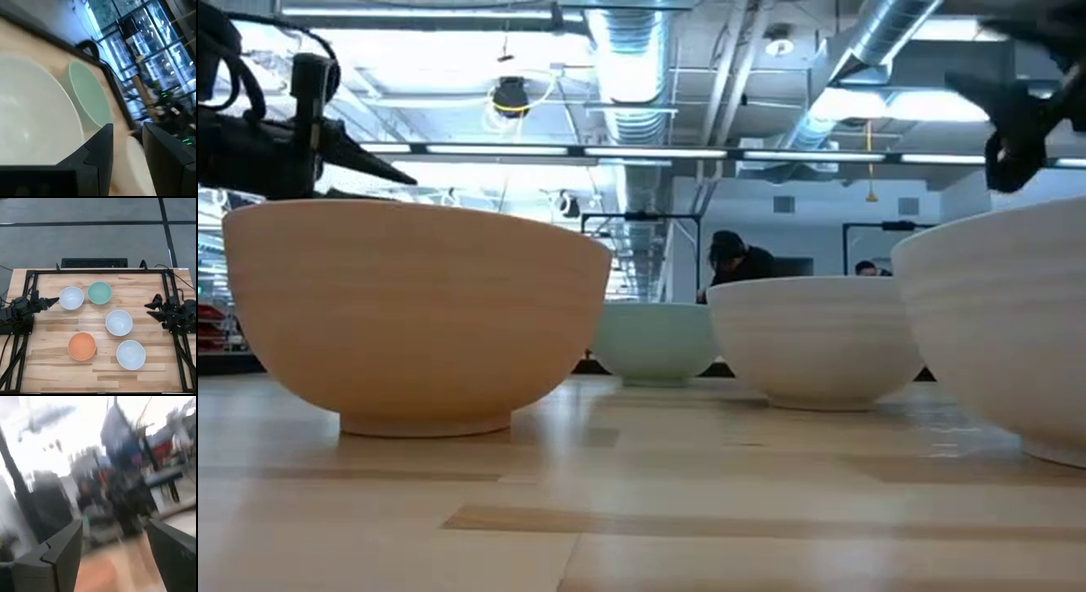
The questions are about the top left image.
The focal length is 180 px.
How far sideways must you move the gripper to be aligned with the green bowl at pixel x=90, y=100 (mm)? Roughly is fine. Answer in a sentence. The sideways correction needed to align the end effector with the green bowl at pixel x=90, y=100 is 59 millimeters to the left.
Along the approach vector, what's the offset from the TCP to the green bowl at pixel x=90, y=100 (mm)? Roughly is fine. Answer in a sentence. The axial distance from the jaws to the green bowl at pixel x=90, y=100 is 295 millimeters.
